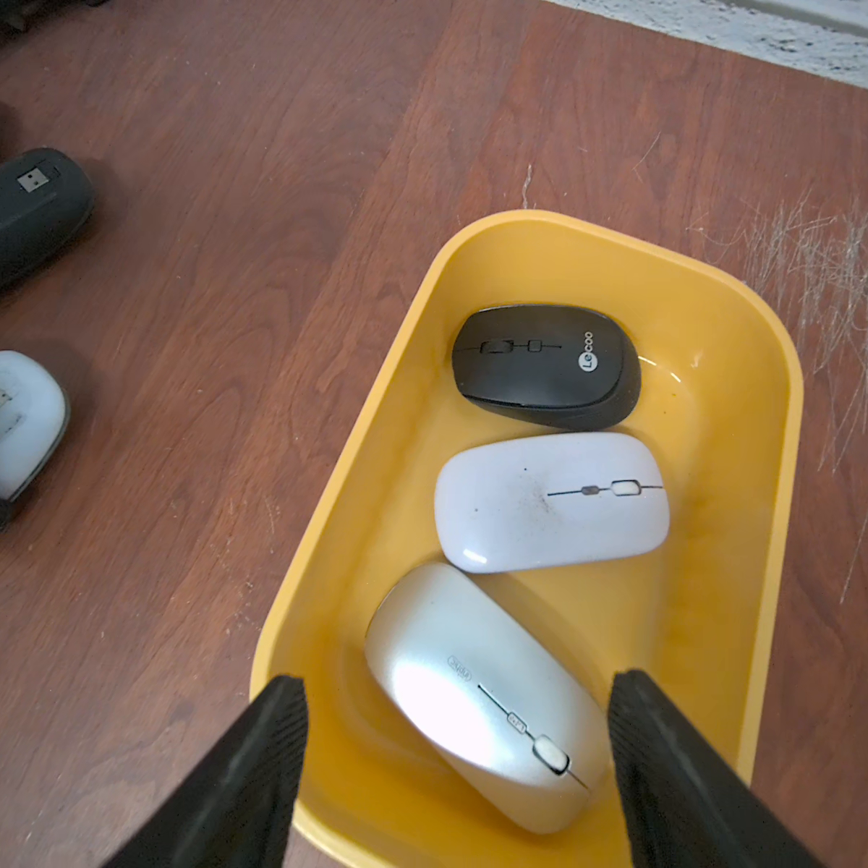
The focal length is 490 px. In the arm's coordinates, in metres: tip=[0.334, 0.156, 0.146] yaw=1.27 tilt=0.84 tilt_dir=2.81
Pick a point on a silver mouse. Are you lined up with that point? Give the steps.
Silver mouse: pixel (484, 692)
Spot straight below the gripper: (452, 666)
Gap right in the picture ≈ 0.013 m
Gap up in the picture ≈ -0.008 m
Picture right, in the arm's axes = (cos(yaw), sin(yaw)) = (cos(1.27), sin(1.27)) = (0.296, 0.955)
Picture up, in the arm's axes = (-sin(yaw), cos(yaw)) = (-0.955, 0.296)
Move = gap right × picture right + gap up × picture up = 0.013 × (0.296, 0.955) + (-0.008) × (-0.955, 0.296) = (0.011, 0.010) m
Target = tip + move = (0.334, 0.156) + (0.011, 0.010) = (0.345, 0.166) m
Distance to move = √(0.011² + 0.010²) = 0.015 m
Lined up (within 0.02 m)? 0.015 < 0.02, so yes
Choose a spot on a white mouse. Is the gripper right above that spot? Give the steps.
White mouse: pixel (550, 498)
Spot straight below the gripper: (452, 666)
Gap right in the picture ≈ 0.043 m
Gap up in the picture ≈ 0.066 m
Picture right, in the arm's axes = (cos(yaw), sin(yaw)) = (cos(1.27), sin(1.27)) = (0.296, 0.955)
Picture up, in the arm's axes = (-sin(yaw), cos(yaw)) = (-0.955, 0.296)
Move = gap right × picture right + gap up × picture up = 0.043 × (0.296, 0.955) + 0.066 × (-0.955, 0.296) = (-0.050, 0.061) m
Target = tip + move = (0.334, 0.156) + (-0.050, 0.061) = (0.284, 0.217) m
Distance to move = √((-0.050)² + 0.061²) = 0.079 m
Lined up (within 0.02 m)? 0.079 ≥ 0.02, so no
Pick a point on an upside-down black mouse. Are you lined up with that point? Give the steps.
Upside-down black mouse: pixel (8, 217)
Spot straight below the gripper: (452, 666)
Gap right in the picture ≈ -0.247 m
Gap up in the picture ≈ 0.206 m
Picture right, in the arm's axes = (cos(yaw), sin(yaw)) = (cos(1.27), sin(1.27)) = (0.296, 0.955)
Picture up, in the arm's axes = (-sin(yaw), cos(yaw)) = (-0.955, 0.296)
Move = gap right × picture right + gap up × picture up = -0.247 × (0.296, 0.955) + 0.206 × (-0.955, 0.296) = (-0.270, -0.175) m
Target = tip + move = (0.334, 0.156) + (-0.270, -0.175) = (0.064, -0.019) m
Distance to move = √((-0.270)² + (-0.175)²) = 0.322 m
Lined up (within 0.02 m)? 0.322 ≥ 0.02, so no
